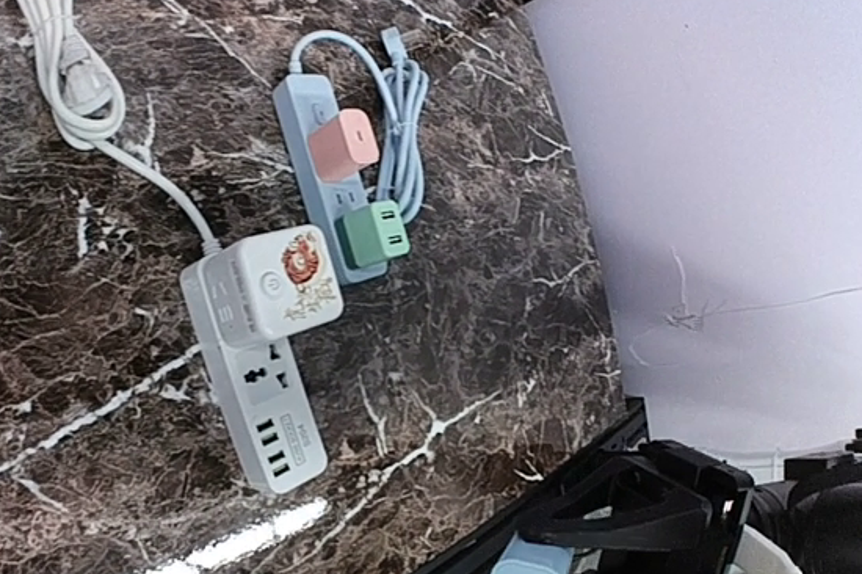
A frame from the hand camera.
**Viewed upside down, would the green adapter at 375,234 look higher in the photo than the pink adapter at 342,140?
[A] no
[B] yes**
B

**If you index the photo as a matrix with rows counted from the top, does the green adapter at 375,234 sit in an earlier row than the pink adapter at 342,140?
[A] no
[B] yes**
A

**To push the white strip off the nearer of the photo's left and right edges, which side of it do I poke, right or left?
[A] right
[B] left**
A

